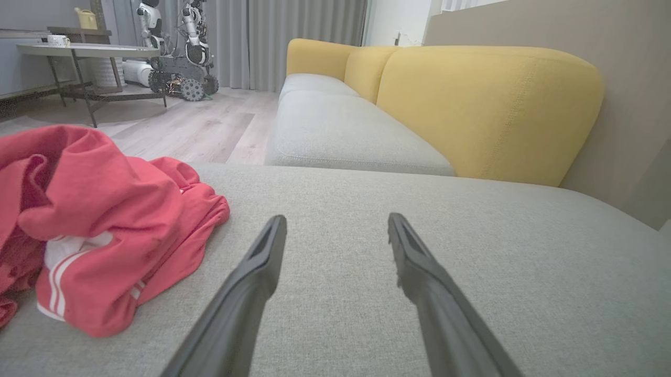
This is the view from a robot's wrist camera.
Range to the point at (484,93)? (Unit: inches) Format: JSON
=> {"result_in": 29.2}
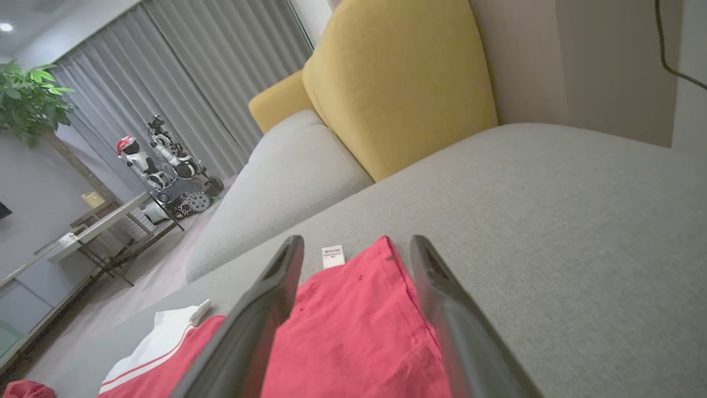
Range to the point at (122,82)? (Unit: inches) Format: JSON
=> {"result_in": 121.4}
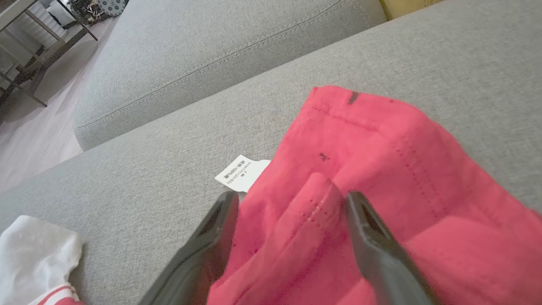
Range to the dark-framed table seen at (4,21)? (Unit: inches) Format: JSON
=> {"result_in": 64.2}
